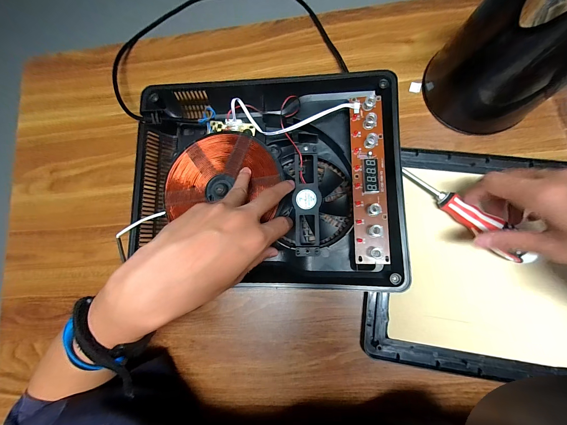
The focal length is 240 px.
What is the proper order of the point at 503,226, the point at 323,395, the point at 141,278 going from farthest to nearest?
the point at 323,395 → the point at 503,226 → the point at 141,278

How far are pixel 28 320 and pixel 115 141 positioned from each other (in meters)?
0.305

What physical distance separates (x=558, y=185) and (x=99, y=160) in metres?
0.558

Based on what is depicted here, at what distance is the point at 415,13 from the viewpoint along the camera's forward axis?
378 millimetres

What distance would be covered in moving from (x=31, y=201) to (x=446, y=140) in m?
0.640

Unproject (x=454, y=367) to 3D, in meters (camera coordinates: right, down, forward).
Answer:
(0.211, 0.191, 0.301)

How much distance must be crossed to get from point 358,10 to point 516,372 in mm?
550

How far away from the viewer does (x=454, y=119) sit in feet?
1.160

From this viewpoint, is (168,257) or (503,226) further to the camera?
(503,226)

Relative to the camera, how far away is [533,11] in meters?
0.218

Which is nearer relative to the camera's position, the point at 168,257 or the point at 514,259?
the point at 168,257

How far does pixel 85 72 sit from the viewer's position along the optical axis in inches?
16.43

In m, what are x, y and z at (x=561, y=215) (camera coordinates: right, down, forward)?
(0.233, 0.002, 0.205)

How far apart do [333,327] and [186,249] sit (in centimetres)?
23.4

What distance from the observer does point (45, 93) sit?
0.415 m

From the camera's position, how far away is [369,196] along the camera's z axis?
29.6 cm

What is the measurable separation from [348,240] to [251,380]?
0.750 ft

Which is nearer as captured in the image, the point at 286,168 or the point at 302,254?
the point at 302,254

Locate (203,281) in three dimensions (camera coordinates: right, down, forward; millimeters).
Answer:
(-63, 54, 190)

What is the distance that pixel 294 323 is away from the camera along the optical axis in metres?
0.331

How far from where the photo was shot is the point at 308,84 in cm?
34.4

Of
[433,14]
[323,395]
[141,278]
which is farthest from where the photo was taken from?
[433,14]

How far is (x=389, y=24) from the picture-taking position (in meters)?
0.379
